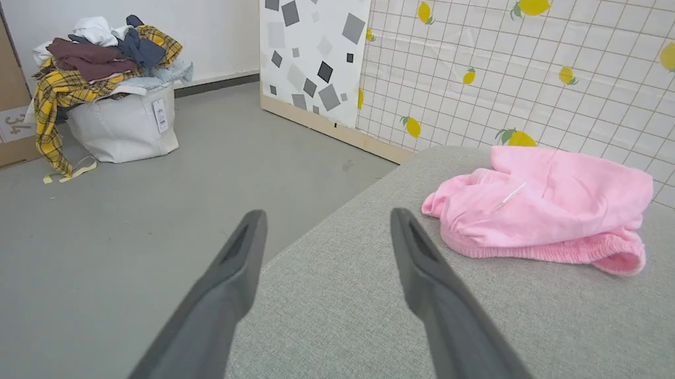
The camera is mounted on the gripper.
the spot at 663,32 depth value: 72 cm
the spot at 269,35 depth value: 138 cm
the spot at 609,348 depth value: 25 cm
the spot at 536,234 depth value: 30 cm
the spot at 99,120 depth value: 100 cm
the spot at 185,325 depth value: 7 cm
